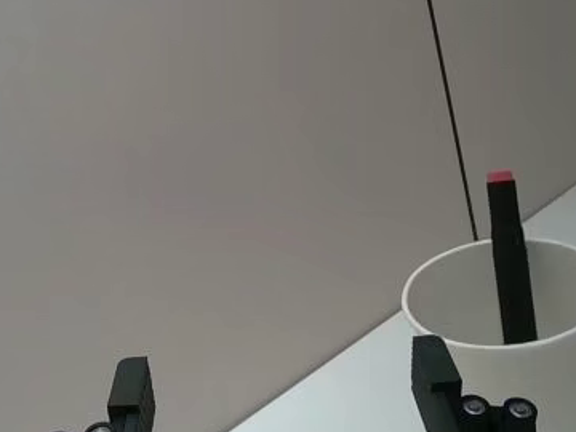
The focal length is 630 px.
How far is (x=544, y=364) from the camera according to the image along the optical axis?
24.7 centimetres

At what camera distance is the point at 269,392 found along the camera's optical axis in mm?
426

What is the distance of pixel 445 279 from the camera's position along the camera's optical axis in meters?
0.31

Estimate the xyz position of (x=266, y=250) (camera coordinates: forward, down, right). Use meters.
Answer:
(0.402, 0.021, -0.014)

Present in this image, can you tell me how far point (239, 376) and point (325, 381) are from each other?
0.206 feet

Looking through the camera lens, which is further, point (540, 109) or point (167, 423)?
point (540, 109)

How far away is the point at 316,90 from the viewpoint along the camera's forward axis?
1.323ft

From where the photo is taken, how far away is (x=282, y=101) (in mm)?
390

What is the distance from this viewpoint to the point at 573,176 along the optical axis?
587mm

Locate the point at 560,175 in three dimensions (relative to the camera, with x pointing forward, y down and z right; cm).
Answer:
(57.5, -3.7, 24.4)

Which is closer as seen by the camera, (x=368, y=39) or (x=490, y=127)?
(x=368, y=39)

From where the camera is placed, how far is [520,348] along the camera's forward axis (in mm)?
245

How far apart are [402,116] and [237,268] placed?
164mm

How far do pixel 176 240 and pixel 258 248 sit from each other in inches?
2.27

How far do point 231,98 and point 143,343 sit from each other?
0.491 feet

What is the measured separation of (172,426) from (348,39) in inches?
10.47

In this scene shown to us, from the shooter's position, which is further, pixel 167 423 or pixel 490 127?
pixel 490 127

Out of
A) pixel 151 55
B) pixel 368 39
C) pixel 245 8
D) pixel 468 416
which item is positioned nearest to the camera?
pixel 468 416

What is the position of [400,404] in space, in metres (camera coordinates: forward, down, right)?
(0.399, 0.114, 0.068)

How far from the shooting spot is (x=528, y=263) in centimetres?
31.0

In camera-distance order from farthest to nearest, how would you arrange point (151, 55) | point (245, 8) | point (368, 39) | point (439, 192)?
point (439, 192), point (368, 39), point (245, 8), point (151, 55)

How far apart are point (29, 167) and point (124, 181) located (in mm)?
51

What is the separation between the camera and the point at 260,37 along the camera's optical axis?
1.221ft
